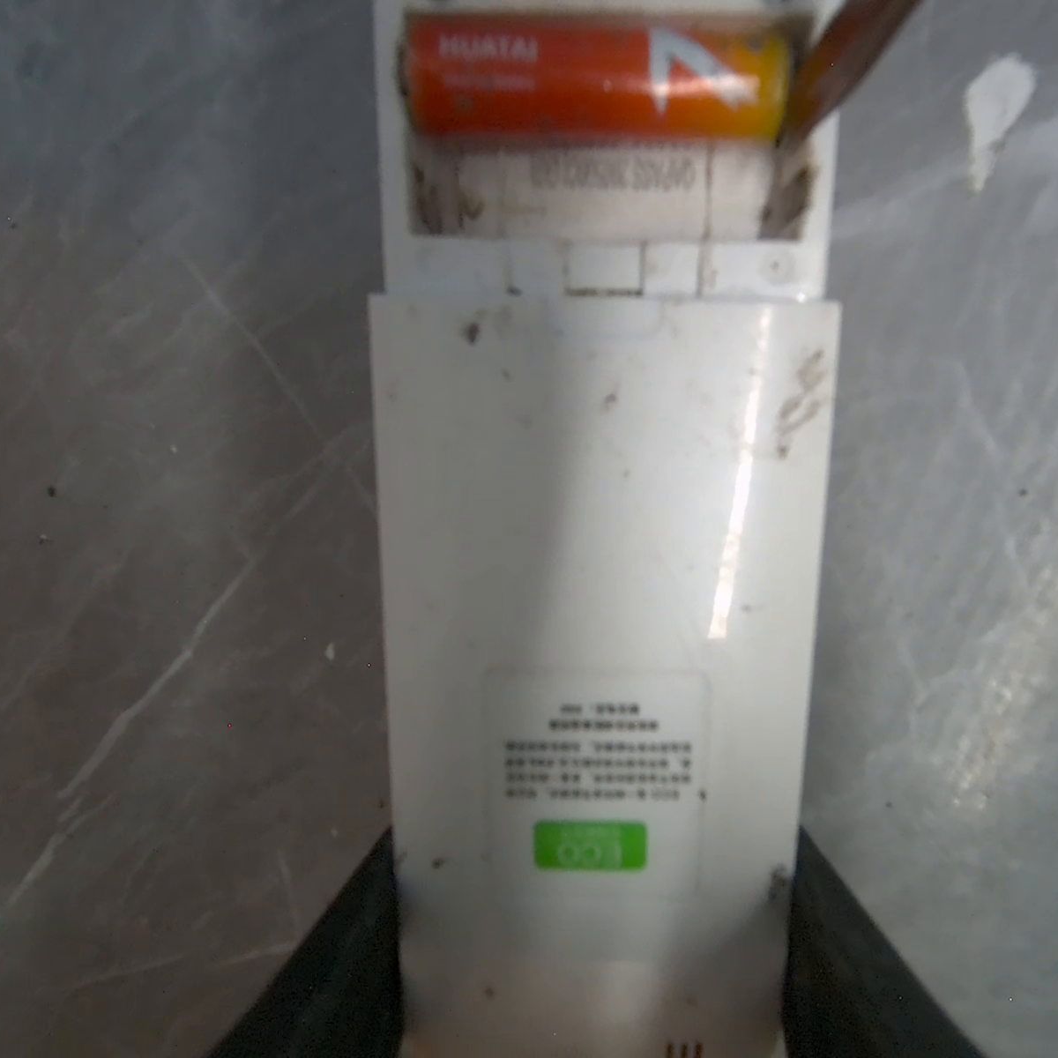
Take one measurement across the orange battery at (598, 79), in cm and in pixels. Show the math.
Real size ≈ 4.3 cm
Edges: (400, 75), (790, 83)
Size in pixels = √((790 - 400)² + (83 - 75)²) = 390 px
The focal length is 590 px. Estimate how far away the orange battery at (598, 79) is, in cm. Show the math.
Distance from the camera = focal length · real size / size in pixels = 590 · 4.3 / 390 = 6.5 cm
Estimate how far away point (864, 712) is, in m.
0.09
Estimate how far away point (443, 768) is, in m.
0.08
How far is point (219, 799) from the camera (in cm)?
12.6
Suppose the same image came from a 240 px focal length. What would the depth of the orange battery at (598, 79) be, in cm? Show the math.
Distance from the camera = focal length · real size / size in pixels = 240 · 4.3 / 390 = 2.6 cm
